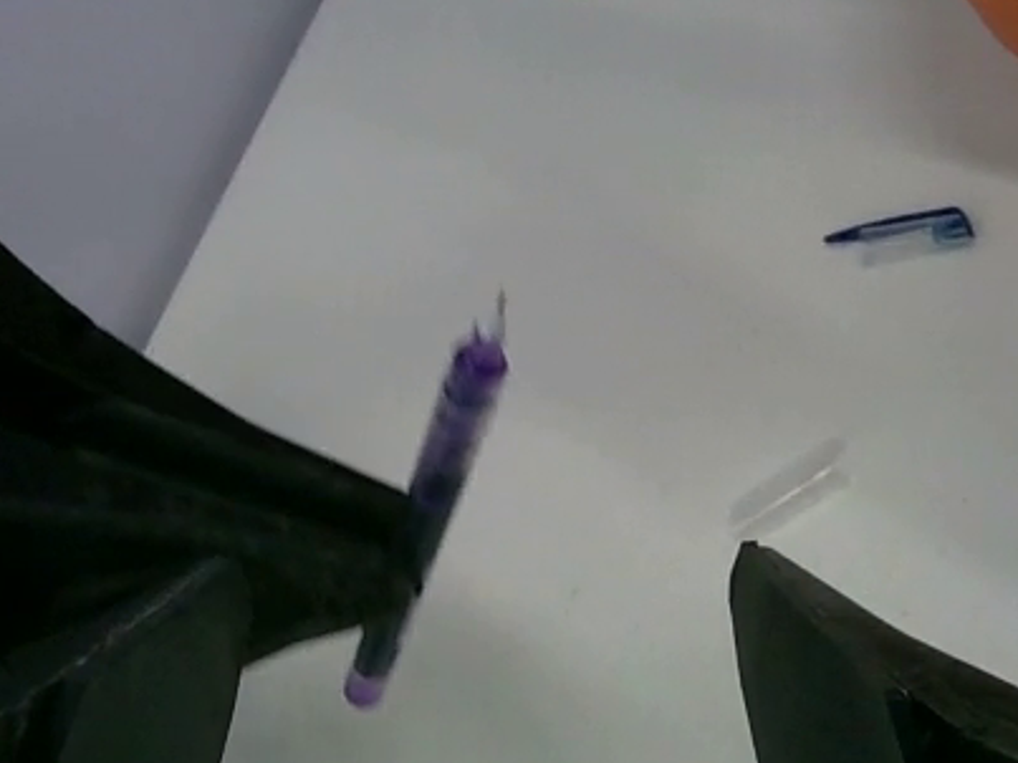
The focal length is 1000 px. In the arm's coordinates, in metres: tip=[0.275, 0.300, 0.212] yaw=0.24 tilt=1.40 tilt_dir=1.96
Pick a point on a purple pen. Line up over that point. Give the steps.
Purple pen: pixel (476, 375)
Spot straight below the gripper: (948, 739)
Error right in the picture ~ 0.002 m
Error up in the picture ~ 0.033 m
Picture right, in the arm's axes = (cos(yaw), sin(yaw)) = (cos(0.24), sin(0.24)) = (0.971, 0.238)
Picture up, in the arm's axes = (-sin(yaw), cos(yaw)) = (-0.238, 0.971)
Move = error right * picture right + error up * picture up = 0.002 * (0.971, 0.238) + 0.033 * (-0.238, 0.971) = (-0.006, 0.033) m
Goal = tip + move = (0.275, 0.300) + (-0.006, 0.033) = (0.269, 0.333) m
Length of the move = sqrt((-0.006)**2 + 0.033**2) = 0.034 m
Already lined up (within 0.02 m)? 0.034 >= 0.02, so no
